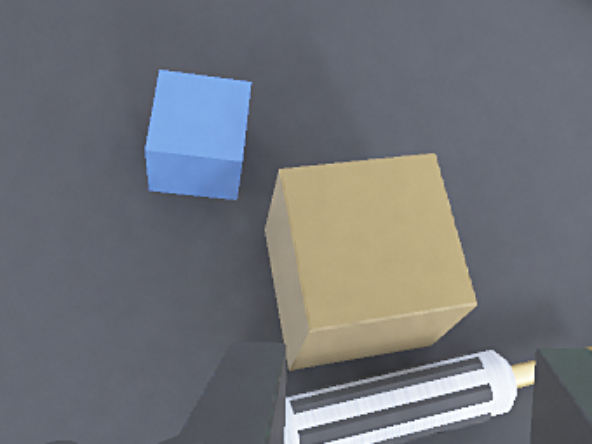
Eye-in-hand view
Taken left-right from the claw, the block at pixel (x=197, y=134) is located 2.2 inches left.
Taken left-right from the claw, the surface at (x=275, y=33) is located 1.4 inches left.
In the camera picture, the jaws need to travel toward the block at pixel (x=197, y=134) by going up.
